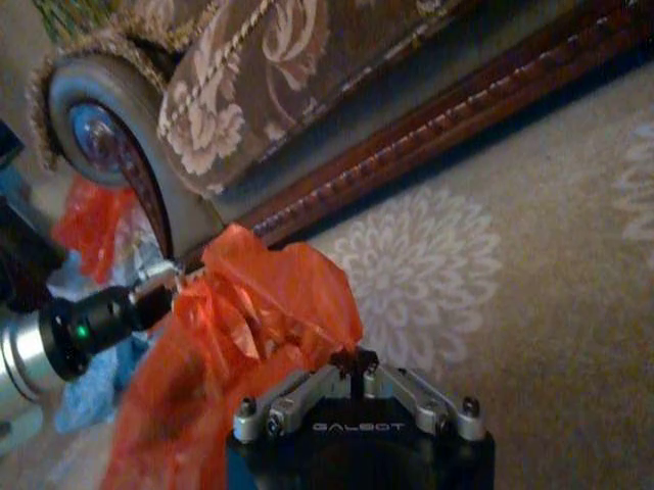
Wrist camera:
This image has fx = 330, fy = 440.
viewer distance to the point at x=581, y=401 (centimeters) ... 37.5
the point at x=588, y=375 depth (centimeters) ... 38.7
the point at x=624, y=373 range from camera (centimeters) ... 36.8
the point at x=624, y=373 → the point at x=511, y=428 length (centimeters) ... 12.7
